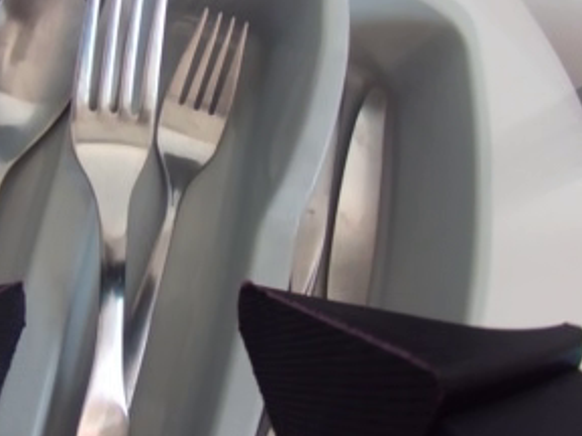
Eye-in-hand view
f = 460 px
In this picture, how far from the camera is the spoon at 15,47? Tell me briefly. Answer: It's 12.6cm away.
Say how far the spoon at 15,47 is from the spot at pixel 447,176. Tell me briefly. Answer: About 16.1cm, straight-line.
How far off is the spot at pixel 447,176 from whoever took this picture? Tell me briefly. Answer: The depth is 16.6cm.
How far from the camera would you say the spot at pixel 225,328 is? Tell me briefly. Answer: 14.2cm or so.
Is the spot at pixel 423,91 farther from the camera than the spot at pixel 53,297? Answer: yes
